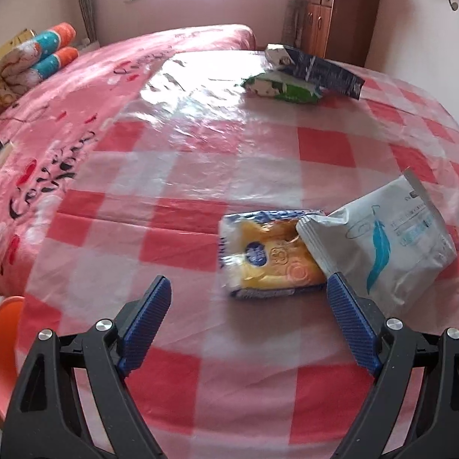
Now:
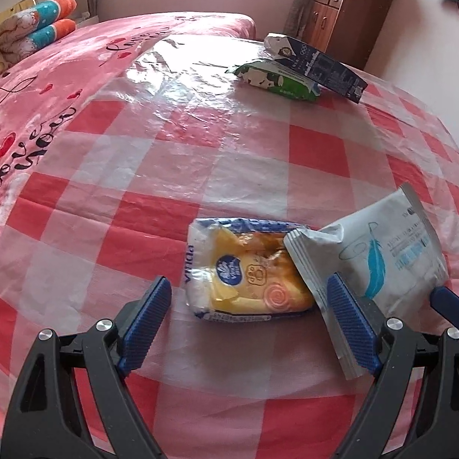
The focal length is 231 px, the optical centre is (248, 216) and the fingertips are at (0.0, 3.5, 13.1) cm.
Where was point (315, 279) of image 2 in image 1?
[326, 259]
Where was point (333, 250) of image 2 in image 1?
[340, 231]
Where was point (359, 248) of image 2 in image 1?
[364, 228]
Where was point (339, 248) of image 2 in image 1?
[346, 228]
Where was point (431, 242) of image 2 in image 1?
[435, 222]
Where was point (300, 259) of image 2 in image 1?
[311, 241]
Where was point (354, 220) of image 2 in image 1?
[358, 204]
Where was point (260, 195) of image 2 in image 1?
[278, 190]
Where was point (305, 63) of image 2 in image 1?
[304, 69]
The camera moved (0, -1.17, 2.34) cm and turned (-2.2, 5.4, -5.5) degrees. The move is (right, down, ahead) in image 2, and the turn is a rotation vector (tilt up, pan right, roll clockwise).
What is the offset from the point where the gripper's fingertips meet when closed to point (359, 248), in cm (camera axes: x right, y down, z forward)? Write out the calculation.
Match in image 1: (364, 228)
Lens distortion: too large to triangulate
Depth ≈ 12.2 cm
Right of the camera ≈ 6.4 cm
Down from the camera ≈ 1.9 cm
Offset = (right, down, depth) - fingertips = (6.4, 1.9, 12.2) - (0.0, 3.5, 13.1) = (6.4, -1.6, -0.9) cm
Would the fingertips close on that exact spot? no
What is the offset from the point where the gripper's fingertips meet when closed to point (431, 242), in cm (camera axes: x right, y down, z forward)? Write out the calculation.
Match in image 1: (435, 222)
Lens distortion: too large to triangulate
Depth ≈ 13.8 cm
Right of the camera ≈ 14.3 cm
Down from the camera ≈ 2.1 cm
Offset = (right, down, depth) - fingertips = (14.3, 2.1, 13.8) - (0.0, 3.5, 13.1) = (14.3, -1.4, 0.7) cm
Would the fingertips close on that exact spot? no
